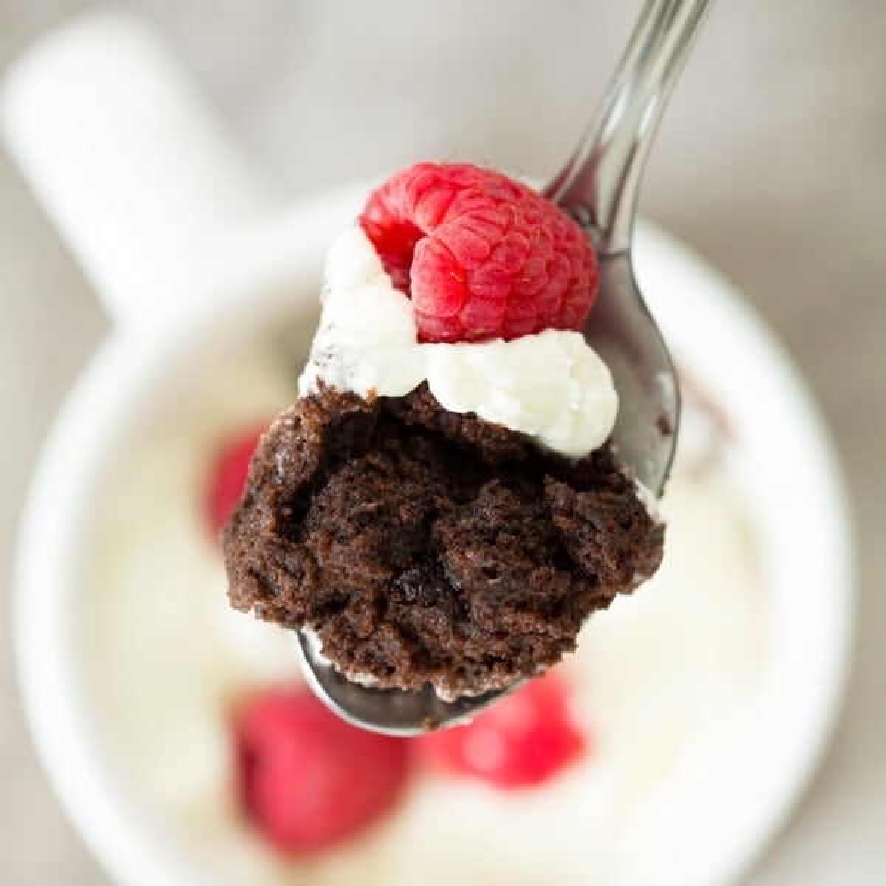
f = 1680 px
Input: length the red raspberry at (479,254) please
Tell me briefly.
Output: Around 2.2 centimetres, longest side.
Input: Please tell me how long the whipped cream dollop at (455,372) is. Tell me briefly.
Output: It comes to about 2.8 centimetres.
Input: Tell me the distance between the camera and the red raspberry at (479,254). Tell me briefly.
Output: Somewhere near 14.7 centimetres.
